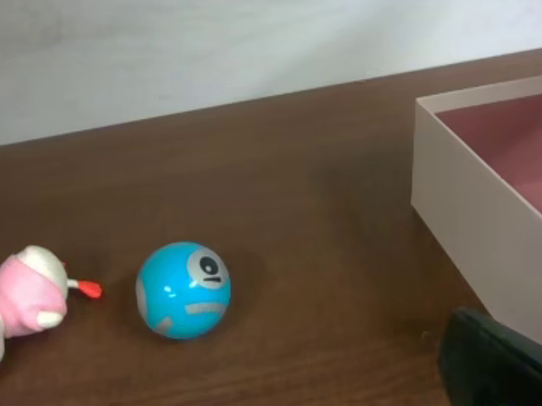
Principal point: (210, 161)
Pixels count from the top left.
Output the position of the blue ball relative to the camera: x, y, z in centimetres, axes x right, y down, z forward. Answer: [-1.6, 7.0, 28.8]
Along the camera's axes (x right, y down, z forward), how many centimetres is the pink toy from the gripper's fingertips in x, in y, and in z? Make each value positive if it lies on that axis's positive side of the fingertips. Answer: [-12.3, 6.1, 22.5]
